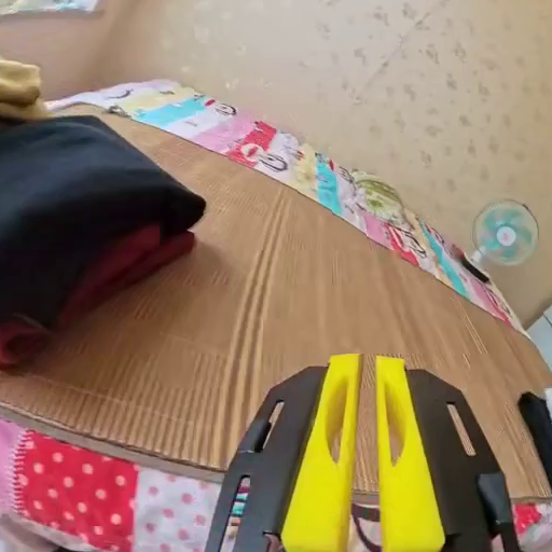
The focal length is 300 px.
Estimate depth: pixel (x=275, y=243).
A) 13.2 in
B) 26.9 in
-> B
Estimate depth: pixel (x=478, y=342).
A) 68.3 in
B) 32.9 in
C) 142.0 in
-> B
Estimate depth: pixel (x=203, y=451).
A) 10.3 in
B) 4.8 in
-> A
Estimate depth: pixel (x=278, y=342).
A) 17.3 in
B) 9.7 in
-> A
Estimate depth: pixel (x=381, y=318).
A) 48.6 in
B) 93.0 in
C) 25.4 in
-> C
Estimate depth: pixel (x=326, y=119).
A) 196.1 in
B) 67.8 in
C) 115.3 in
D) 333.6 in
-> B
